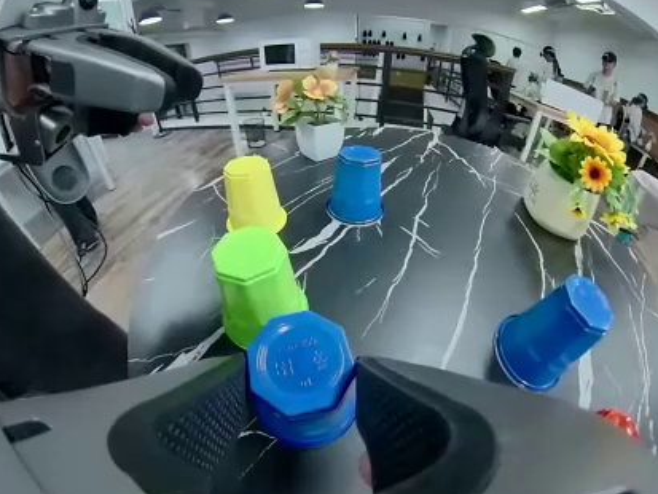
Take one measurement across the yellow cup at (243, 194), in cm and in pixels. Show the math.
Real size ≈ 5.4 cm
Opposite edges: (226, 196), (276, 193)
Apparent size = √((276 − 226)² + (196 − 193)²) = 50 px
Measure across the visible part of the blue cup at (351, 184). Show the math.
Real size ≈ 5.2 cm
Opposite edges: (335, 184), (379, 184)
Apparent size = 379 − 335 = 44 px
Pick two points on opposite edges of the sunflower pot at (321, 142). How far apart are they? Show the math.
Real size ≈ 8.4 cm
Opposite edges: (297, 140), (343, 140)
Apparent size = 343 − 297 = 46 px
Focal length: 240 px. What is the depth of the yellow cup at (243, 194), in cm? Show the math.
Depth = focal length × real size ÷ apparent size = 240 × 5.4 ÷ 50 = 25.9 cm
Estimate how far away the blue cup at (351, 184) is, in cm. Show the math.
Depth = focal length × real size ÷ apparent size = 240 × 5.2 ÷ 44 = 28.4 cm
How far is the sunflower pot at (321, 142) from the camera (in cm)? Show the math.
Depth = focal length × real size ÷ apparent size = 240 × 8.4 ÷ 46 = 43.8 cm
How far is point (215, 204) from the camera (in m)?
0.338
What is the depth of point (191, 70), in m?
0.145
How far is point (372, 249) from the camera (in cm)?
25.7
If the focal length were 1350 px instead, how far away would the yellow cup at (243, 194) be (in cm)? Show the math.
Depth = focal length × real size ÷ apparent size = 1350 × 5.4 ÷ 50 = 145.8 cm
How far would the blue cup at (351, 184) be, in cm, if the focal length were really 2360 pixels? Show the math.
Depth = focal length × real size ÷ apparent size = 2360 × 5.2 ÷ 44 = 278.9 cm
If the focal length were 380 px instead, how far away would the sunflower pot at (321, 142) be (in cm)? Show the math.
Depth = focal length × real size ÷ apparent size = 380 × 8.4 ÷ 46 = 69.4 cm
